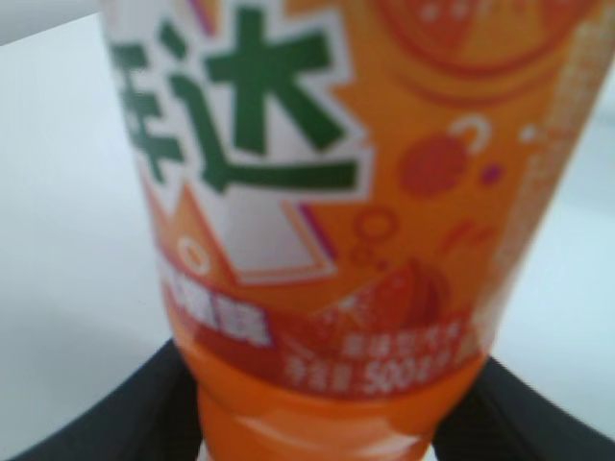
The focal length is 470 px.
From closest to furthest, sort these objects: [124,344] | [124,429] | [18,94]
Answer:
1. [124,429]
2. [124,344]
3. [18,94]

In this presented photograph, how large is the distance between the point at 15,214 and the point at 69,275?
57 millimetres

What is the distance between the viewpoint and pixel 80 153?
0.919ft

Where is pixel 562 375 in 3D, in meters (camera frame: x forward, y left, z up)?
(0.175, -0.094, -0.059)

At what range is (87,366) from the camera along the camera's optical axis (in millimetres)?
172

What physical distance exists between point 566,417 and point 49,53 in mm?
433

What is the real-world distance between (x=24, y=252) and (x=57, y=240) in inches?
0.55

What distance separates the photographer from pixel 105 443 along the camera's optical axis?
0.071 meters

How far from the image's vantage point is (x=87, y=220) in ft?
0.770

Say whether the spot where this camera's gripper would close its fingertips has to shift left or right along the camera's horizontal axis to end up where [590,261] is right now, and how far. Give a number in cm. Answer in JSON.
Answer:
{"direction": "right", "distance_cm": 12.9}

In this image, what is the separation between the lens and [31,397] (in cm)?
16.2

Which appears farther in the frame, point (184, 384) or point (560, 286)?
point (560, 286)

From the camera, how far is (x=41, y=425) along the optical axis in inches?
6.09

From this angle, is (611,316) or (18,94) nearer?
(611,316)

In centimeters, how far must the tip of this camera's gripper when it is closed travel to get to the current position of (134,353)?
9.0

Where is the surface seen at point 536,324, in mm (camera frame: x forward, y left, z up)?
(193, -93, -44)

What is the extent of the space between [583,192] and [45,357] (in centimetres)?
27.1

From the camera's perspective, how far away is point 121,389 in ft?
0.284

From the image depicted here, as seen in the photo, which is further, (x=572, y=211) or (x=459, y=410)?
(x=572, y=211)

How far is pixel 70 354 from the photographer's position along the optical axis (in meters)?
0.176

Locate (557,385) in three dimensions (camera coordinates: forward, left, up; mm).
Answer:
(172, -90, -62)

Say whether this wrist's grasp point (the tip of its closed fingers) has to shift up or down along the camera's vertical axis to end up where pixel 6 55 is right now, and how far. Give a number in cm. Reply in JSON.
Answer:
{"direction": "up", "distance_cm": 16.4}

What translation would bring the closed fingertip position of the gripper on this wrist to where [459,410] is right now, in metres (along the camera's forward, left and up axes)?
(-0.027, -0.027, -0.003)

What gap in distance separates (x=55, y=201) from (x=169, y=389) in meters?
0.193

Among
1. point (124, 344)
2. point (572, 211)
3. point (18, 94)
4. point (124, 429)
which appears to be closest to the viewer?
point (124, 429)

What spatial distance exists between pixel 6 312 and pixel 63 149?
4.87 inches

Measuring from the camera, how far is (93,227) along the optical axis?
0.231 m
